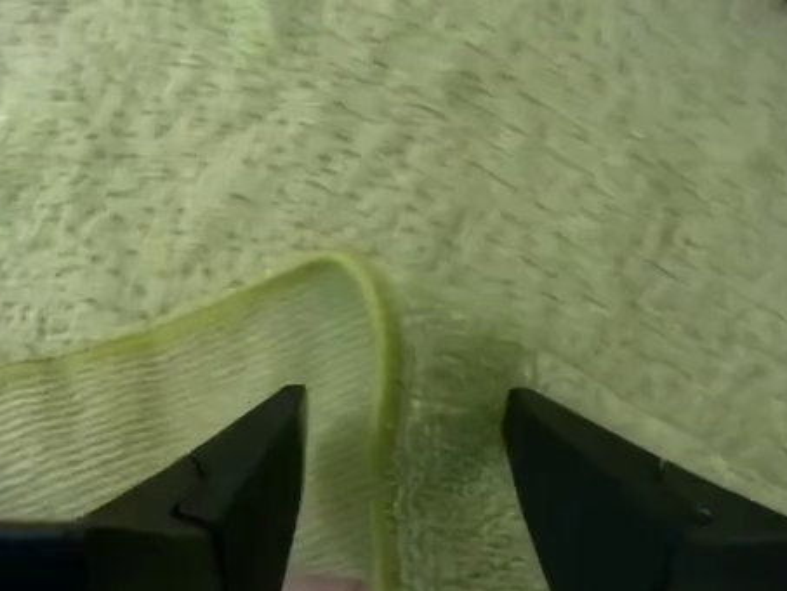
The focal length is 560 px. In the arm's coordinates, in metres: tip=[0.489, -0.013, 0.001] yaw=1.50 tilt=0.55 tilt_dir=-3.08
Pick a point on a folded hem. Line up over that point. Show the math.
Folded hem: pixel (383, 400)
Where the gripper would land: (417, 417)
Gap right in the picture ≈ -0.007 m
Gap up in the picture ≈ 0.003 m
Picture right, in the arm's axes = (cos(yaw), sin(yaw)) = (cos(1.50), sin(1.50)) = (0.071, 0.997)
Picture up, in the arm's axes = (-sin(yaw), cos(yaw)) = (-0.997, 0.071)
Move = gap right · picture right + gap up · picture up = -0.007 · (0.071, 0.997) + 0.003 · (-0.997, 0.071) = (-0.003, -0.007) m
New position = tip + move = (0.489, -0.013) + (-0.003, -0.007) = (0.486, -0.020) m
Distance to move = √((-0.003)² + (-0.007)²) = 0.008 m
Lined up already (within 0.02 m)? 0.008 < 0.02, so yes
